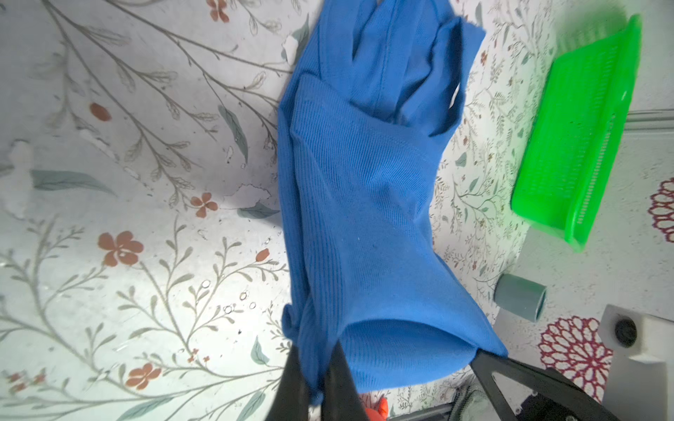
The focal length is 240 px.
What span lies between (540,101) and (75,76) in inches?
26.76

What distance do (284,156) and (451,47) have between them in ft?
0.702

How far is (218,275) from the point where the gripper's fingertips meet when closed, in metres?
0.093

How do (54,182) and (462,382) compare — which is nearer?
(54,182)

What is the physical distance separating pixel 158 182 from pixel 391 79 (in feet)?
0.606

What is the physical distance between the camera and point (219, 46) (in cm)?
13.4

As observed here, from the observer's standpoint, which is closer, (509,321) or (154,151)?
(154,151)

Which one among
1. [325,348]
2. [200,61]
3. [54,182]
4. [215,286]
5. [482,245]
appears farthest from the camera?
[482,245]

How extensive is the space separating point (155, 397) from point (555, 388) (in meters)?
0.279

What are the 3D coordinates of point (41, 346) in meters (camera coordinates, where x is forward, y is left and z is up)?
(0.115, 0.135, -0.063)

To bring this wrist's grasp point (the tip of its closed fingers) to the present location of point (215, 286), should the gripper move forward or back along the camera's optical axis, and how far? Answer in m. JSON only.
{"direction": "forward", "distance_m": 0.065}

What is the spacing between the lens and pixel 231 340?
0.571 feet

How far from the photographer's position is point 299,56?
162 millimetres

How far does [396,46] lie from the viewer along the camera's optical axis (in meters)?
0.194

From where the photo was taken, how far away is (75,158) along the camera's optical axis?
0.110 metres

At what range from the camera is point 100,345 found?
129 millimetres

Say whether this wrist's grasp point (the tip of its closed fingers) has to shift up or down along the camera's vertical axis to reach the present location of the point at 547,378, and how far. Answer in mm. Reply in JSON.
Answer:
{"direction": "down", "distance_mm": 72}

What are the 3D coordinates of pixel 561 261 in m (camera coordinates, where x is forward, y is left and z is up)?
(0.582, -0.606, -0.122)

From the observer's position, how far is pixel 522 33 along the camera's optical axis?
0.364m

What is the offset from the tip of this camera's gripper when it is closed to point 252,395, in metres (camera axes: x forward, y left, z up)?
(0.101, 0.052, -0.094)

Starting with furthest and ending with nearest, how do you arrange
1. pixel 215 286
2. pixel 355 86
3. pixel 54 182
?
pixel 355 86 > pixel 215 286 > pixel 54 182

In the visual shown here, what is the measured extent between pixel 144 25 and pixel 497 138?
1.529 ft

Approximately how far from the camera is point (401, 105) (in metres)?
0.213

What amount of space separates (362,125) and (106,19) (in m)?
0.148

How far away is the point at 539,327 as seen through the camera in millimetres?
568

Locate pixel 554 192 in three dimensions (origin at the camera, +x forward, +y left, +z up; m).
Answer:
(0.411, -0.415, 0.027)

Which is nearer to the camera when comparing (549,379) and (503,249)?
(549,379)
